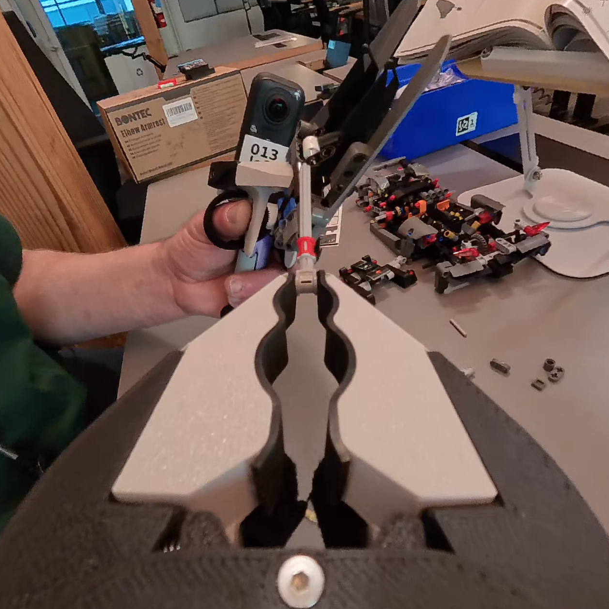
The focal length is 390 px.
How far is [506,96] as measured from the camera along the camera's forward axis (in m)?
0.681

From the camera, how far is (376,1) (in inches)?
62.19

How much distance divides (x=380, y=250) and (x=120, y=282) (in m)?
0.301

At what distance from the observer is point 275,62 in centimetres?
180.0

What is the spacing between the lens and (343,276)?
17.63 inches

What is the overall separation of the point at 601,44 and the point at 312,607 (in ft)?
1.292

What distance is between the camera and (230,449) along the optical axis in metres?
0.070

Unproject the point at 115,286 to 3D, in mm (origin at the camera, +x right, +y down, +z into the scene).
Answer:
(-176, -16, 361)

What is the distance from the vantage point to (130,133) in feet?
2.521

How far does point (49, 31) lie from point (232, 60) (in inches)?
184.59

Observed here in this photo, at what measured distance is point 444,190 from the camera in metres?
0.462

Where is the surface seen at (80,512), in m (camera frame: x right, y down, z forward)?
(-0.035, 0.033, 0.060)

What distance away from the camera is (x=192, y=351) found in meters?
0.094

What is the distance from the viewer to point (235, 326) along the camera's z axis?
0.103 m

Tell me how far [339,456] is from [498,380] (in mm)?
292

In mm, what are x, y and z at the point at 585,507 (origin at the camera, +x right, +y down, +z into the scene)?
(45, 33, 61)
